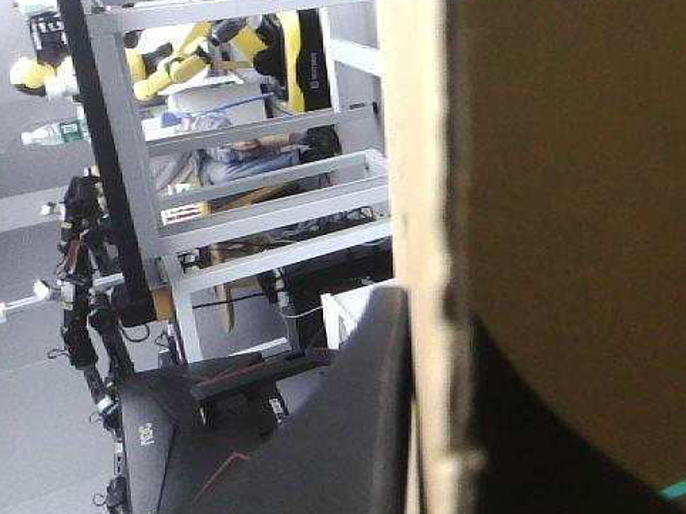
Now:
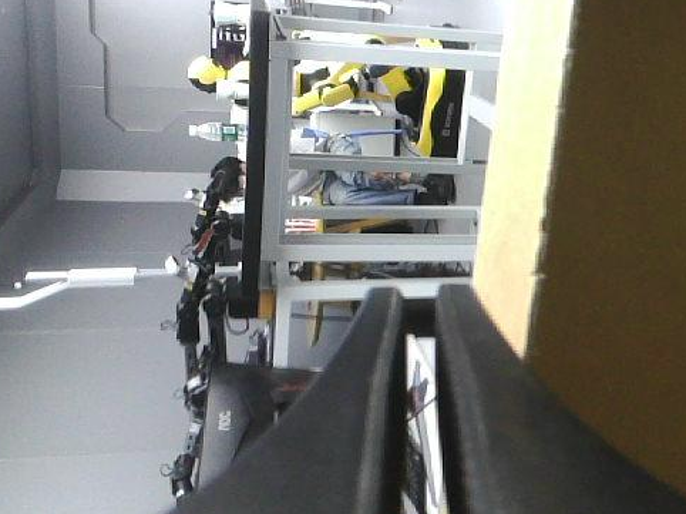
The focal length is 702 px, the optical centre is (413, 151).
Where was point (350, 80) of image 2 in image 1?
[198, 50]
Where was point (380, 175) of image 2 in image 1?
[257, 142]
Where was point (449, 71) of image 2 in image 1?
[301, 16]
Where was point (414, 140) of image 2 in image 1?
[284, 99]
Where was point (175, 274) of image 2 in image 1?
[49, 298]
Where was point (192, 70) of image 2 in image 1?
[15, 76]
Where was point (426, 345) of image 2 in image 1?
[347, 299]
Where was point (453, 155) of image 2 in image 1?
[328, 105]
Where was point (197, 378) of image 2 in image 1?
[106, 398]
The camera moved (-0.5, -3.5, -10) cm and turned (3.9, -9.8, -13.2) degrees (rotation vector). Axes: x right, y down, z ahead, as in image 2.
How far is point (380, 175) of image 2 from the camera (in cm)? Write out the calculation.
In image 1: (257, 142)
Lens distortion: small
Corrected for the turn = (257, 142) rotated by (-3.9, 9.8, 13.2) degrees = (379, 168)
Parallax in y = 168 − 175 = -7 px, too small to triangulate
Depth ≈ 356.2 cm
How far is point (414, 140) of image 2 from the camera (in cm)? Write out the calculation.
In image 1: (284, 99)
Lens distortion: small
Corrected for the turn = (284, 99) rotated by (-3.9, 9.8, 13.2) degrees = (414, 133)
Parallax in y = 133 − 140 = -7 px, too small to triangulate
Depth ≈ 364.4 cm
